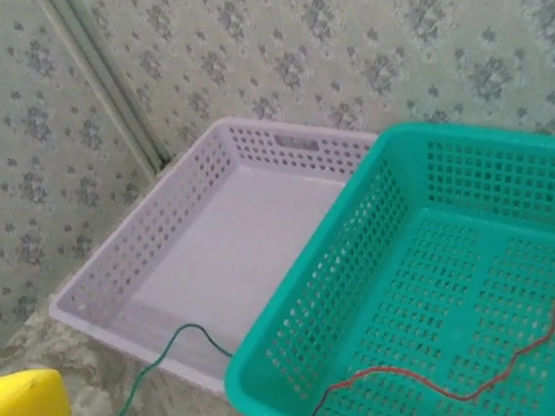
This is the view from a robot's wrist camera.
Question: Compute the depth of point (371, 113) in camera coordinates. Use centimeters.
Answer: around 59.1 cm

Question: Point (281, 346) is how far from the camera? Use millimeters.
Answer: around 445 mm

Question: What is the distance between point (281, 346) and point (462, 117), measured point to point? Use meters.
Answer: around 0.300 m

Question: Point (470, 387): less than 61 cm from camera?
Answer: yes

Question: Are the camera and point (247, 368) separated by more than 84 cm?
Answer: no

